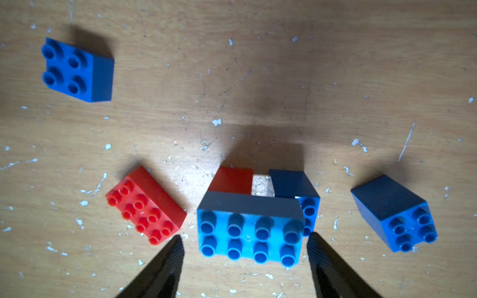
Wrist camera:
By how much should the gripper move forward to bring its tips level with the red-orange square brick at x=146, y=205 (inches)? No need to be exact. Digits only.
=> 2
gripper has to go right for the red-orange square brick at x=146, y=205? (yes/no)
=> no
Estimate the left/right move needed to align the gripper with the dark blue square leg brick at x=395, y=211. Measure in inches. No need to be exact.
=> 4 right
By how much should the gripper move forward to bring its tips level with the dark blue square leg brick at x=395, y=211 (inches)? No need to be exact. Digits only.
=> 1
